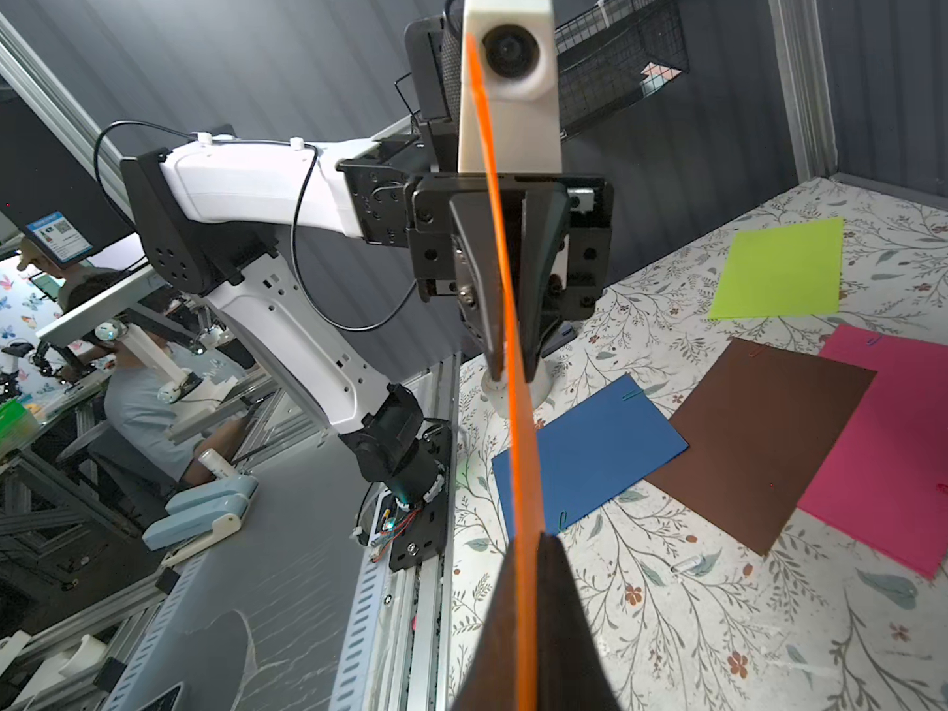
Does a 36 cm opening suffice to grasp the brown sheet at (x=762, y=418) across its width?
yes
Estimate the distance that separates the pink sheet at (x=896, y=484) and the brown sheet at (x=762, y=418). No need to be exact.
12 cm
